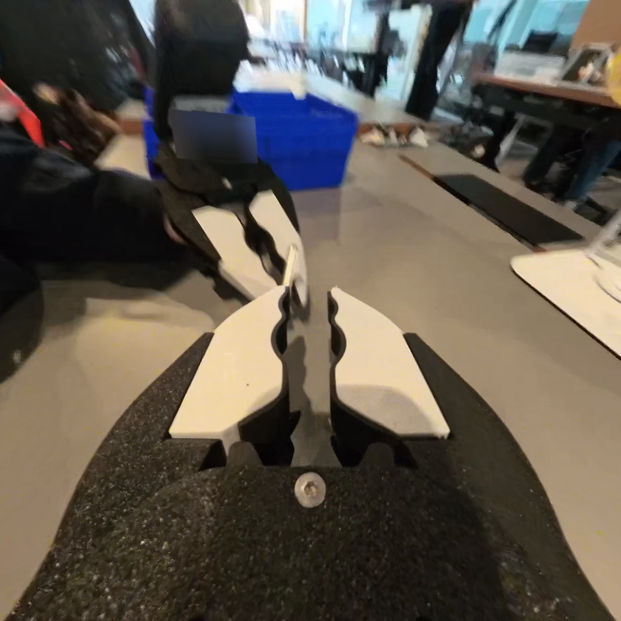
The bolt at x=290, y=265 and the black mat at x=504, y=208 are 45.0cm apart.
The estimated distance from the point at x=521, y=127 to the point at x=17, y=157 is 511.0cm.
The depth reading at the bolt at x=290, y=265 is 16.6cm.
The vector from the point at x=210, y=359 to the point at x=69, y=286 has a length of 25.4cm.
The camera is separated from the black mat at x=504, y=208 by 43.3cm.
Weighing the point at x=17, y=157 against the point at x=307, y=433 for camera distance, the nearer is the point at x=307, y=433.
